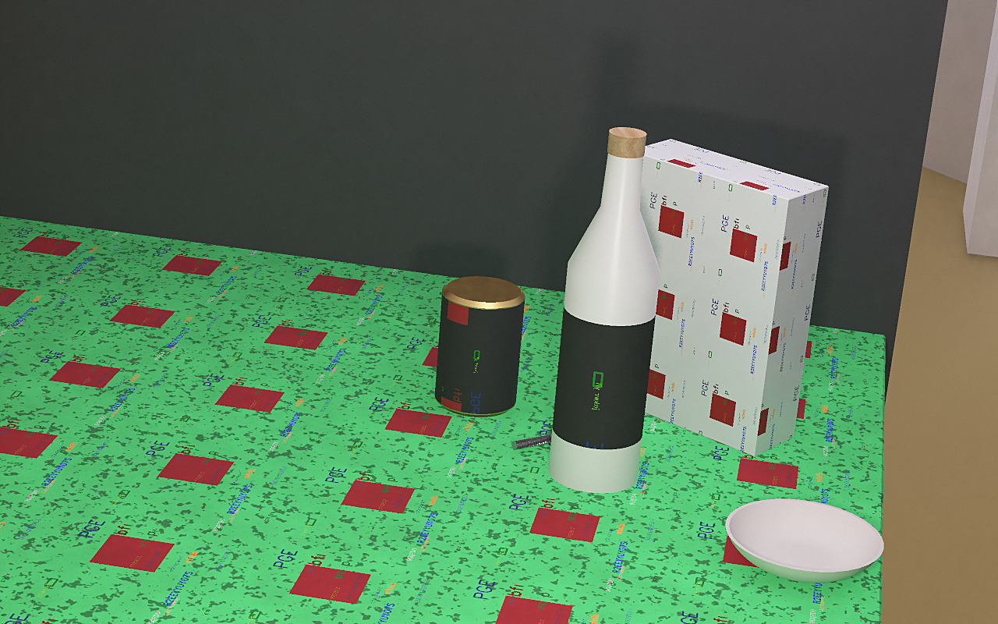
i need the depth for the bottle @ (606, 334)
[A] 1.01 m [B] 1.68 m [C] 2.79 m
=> B
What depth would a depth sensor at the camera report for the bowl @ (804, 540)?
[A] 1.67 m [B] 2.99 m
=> A
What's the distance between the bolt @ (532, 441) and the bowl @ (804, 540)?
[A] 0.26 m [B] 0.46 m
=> A
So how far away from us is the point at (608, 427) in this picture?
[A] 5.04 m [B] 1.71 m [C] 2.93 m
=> B
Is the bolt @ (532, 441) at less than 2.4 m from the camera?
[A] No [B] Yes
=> B
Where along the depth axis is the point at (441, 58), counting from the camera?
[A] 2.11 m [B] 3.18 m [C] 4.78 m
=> A
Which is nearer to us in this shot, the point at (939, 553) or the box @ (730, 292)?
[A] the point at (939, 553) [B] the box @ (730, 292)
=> B
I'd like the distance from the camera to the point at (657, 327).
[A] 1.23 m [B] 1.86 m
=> B
